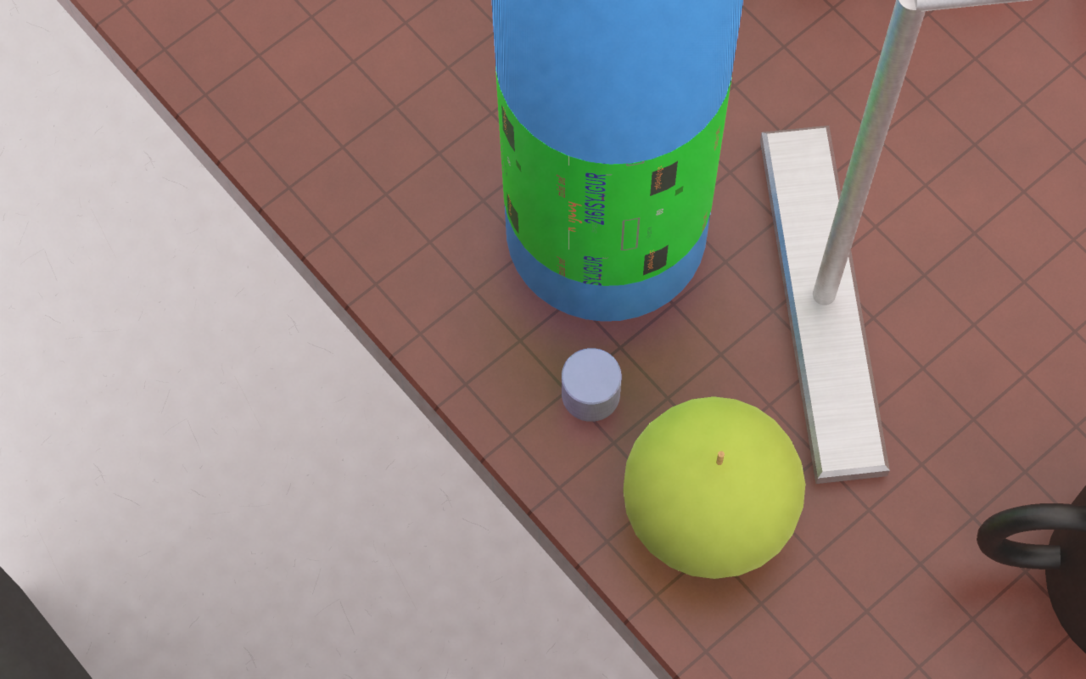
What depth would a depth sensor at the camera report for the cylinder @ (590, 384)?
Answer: 88.1 cm
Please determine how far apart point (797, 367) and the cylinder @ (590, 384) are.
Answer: 9.2 cm
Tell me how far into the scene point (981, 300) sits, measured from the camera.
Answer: 91.8 cm
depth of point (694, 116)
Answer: 75.8 cm
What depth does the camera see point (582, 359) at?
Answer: 88.5 cm
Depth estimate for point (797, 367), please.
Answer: 90.5 cm
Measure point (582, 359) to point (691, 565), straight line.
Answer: 10.4 cm
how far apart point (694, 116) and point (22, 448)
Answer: 110.7 cm
